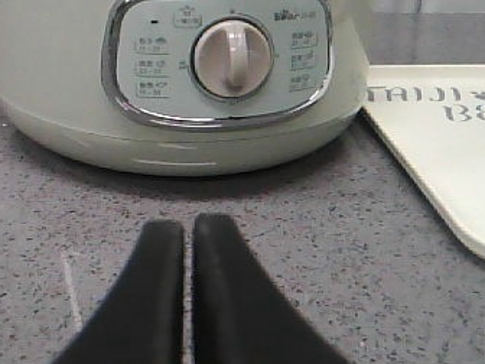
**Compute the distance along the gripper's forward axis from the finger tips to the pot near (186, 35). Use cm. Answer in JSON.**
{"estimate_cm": 23.4}

